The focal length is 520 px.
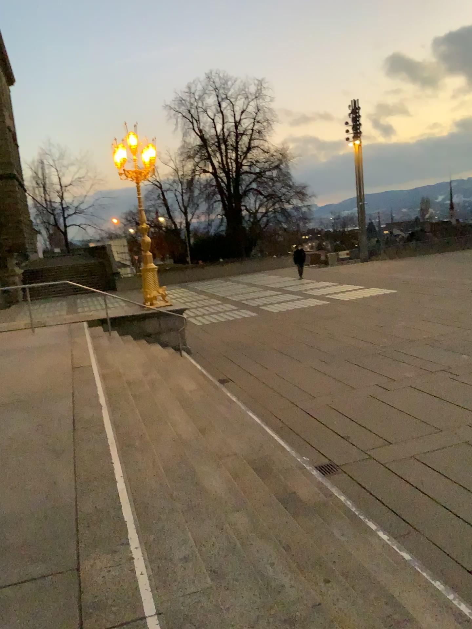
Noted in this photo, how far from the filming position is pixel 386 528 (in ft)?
14.9

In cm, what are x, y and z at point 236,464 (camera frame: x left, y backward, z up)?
(-1, -489, -147)

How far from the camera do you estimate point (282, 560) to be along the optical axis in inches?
133

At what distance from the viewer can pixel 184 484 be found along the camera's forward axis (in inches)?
158

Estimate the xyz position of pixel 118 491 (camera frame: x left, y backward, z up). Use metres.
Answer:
(0.79, -3.52, -1.24)

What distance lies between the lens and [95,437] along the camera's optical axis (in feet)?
14.5

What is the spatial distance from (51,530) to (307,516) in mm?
2111

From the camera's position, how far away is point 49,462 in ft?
13.2

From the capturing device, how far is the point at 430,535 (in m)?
4.46

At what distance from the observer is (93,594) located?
8.12 ft

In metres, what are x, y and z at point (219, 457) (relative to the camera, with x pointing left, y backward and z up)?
(0.15, -4.89, -1.40)

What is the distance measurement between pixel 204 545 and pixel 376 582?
118cm

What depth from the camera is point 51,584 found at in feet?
8.42

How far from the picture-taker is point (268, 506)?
4.20m
